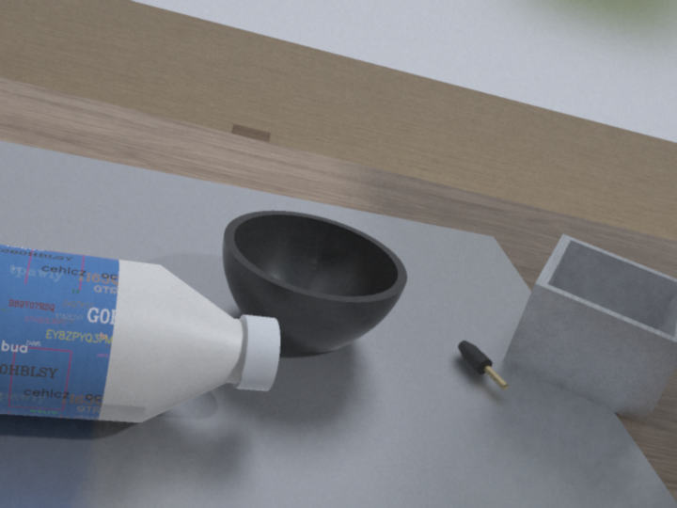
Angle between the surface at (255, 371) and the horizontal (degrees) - 85°
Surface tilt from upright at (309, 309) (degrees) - 9°
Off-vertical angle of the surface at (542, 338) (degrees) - 0°
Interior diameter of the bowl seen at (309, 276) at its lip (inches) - 3 inches
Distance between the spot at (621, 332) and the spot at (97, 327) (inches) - 10 inches
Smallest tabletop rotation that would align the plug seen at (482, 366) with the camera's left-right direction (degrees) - 61°
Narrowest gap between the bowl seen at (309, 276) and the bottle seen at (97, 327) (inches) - 1 inch
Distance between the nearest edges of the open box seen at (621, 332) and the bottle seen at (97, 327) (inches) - 6 inches
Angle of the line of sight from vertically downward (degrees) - 66°
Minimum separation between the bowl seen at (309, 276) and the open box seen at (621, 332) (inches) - 3 inches
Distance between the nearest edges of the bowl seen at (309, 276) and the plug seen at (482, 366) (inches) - 2 inches
